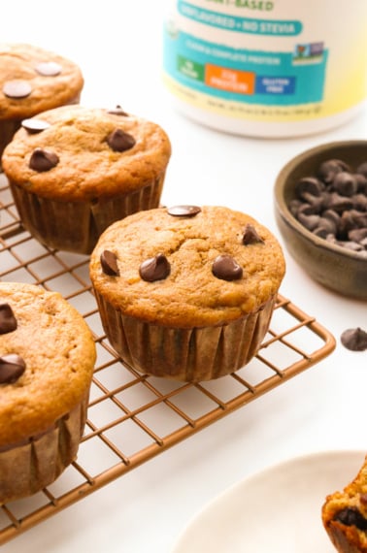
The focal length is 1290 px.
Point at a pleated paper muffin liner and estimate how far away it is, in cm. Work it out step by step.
Location: (184, 343)
Edges: (109, 340), (258, 345)
Size in the image = sqrt((258 - 109)^2 + (345 - 340)^2) = 149 px
Actual size ≈ 5.5 cm
Distance from the camera = focal length * actual size / size in the image = 1290 * 5.5 / 149 = 47.6 cm
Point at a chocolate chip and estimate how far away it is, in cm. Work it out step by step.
Location: (183, 211)
Edges: (167, 211), (200, 211)
Size in the image = 200 - 167 = 33 px
Actual size ≈ 1.3 cm
Distance from the camera = focal length * actual size / size in the image = 1290 * 1.3 / 33 = 50.8 cm
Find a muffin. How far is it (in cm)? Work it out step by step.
Location: (185, 289)
Edges: (96, 297), (281, 281)
Size in the image = sqrt((281 - 96)^2 + (297 - 281)^2) = 186 px
Actual size ≈ 6.8 cm
Distance from the camera = focal length * actual size / size in the image = 1290 * 6.8 / 186 = 47.2 cm
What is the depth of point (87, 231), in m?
0.529
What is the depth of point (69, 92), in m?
0.585
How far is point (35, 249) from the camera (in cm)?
56.0
